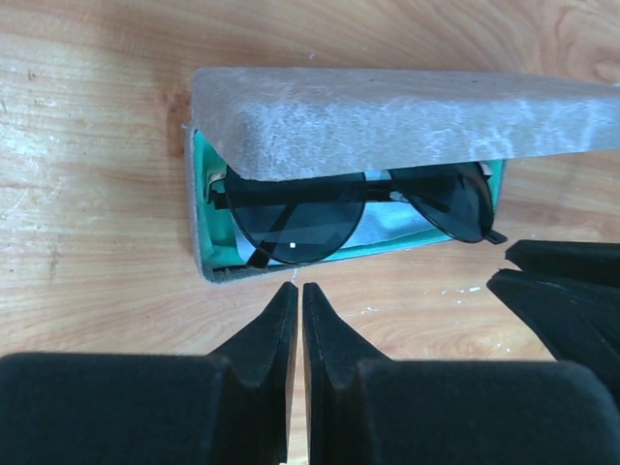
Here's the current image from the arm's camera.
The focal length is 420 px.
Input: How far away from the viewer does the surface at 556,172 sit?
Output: 0.266 meters
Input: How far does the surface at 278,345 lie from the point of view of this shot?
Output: 0.088 meters
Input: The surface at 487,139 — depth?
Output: 0.114 meters
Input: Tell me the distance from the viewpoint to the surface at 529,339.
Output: 0.321 meters
